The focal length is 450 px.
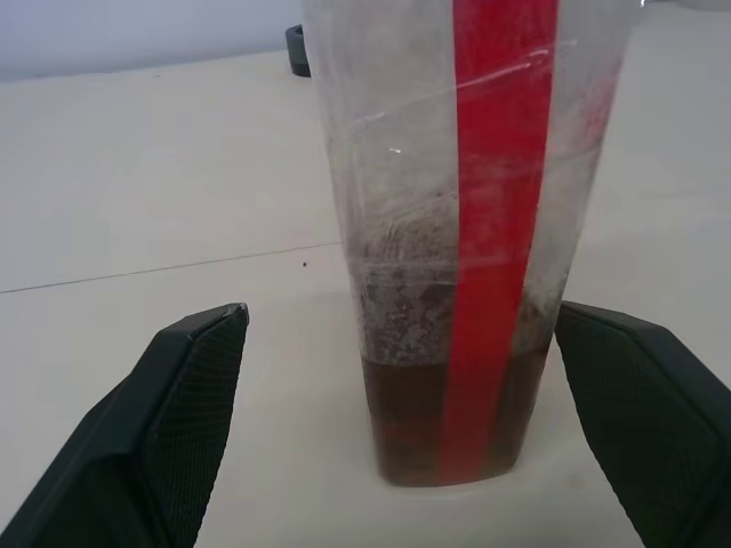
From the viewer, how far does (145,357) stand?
0.231 ft

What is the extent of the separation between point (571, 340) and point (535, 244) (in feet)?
0.069

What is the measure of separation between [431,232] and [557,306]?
0.035m

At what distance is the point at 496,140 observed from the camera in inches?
2.86

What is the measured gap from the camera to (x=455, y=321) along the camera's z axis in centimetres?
9.0

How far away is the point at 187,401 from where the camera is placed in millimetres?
68

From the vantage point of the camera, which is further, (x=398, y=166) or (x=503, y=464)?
(x=503, y=464)

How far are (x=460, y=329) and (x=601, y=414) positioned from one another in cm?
2.9

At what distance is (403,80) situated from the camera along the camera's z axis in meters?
0.072

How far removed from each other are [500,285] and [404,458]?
0.209ft

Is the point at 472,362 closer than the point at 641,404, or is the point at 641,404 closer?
the point at 641,404

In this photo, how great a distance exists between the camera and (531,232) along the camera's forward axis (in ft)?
0.269

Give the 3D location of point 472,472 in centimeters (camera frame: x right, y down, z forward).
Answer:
(3.0, 5.6, 12.8)

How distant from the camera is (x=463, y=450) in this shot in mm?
119

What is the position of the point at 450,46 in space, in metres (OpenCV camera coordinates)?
(0.013, -0.035, 0.068)

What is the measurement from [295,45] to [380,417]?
1.435 ft

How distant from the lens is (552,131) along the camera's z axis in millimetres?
74

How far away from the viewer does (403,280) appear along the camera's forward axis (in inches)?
3.44

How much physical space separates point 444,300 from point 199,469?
5.2cm

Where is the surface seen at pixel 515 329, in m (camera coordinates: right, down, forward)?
(0.031, 0.011, 0.093)
